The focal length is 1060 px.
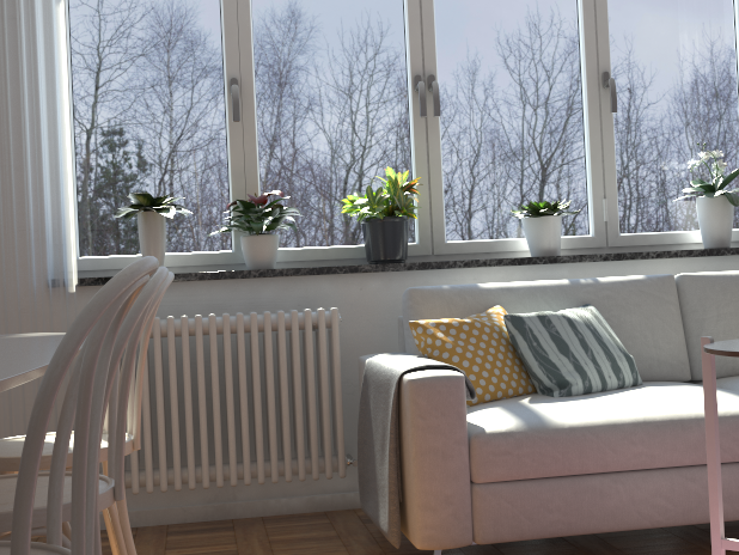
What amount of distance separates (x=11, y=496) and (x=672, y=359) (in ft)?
8.64

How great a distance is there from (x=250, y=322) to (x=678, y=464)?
156 centimetres

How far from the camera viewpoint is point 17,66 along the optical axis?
12.6 ft

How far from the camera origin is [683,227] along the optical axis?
4.61m

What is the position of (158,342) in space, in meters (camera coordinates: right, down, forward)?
(-0.75, 0.23, 3.77)

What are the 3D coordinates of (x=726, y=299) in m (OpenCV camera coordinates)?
(1.33, 0.08, 3.97)

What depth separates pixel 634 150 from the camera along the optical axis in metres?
4.57

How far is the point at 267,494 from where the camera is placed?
4046mm

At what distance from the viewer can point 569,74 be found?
14.9 ft

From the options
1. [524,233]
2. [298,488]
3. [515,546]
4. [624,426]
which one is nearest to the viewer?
[624,426]

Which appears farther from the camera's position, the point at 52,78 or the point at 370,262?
the point at 370,262

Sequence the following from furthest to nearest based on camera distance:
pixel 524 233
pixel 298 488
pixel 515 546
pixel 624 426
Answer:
1. pixel 524 233
2. pixel 298 488
3. pixel 515 546
4. pixel 624 426

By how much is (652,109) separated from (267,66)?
167cm

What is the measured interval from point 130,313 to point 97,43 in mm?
2641

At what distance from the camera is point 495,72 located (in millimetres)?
4476

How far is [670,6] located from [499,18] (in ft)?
2.54

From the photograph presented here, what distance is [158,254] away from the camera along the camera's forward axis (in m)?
3.99

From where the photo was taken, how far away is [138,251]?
4.23m

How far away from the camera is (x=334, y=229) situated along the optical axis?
436 centimetres

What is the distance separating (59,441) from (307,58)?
3.03 meters

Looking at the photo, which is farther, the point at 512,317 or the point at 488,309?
the point at 488,309

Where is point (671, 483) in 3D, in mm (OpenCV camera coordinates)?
(881, 601, 3101)
